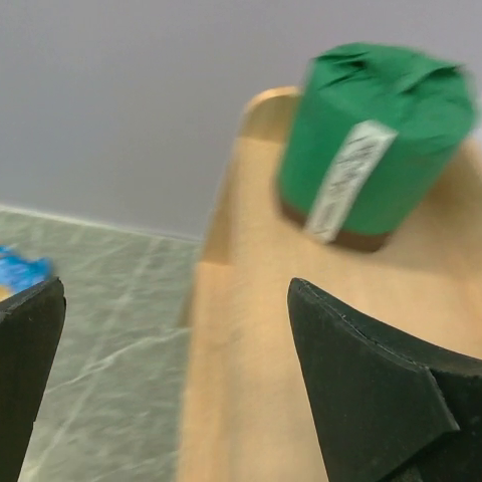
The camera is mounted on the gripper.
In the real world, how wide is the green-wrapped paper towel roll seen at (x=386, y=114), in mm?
Maybe 95 mm.
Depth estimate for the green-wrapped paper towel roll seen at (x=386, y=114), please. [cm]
The camera is 23.0 cm from the green-wrapped paper towel roll seen at (x=386, y=114).
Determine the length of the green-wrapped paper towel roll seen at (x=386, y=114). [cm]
Best guess, 13.4 cm.
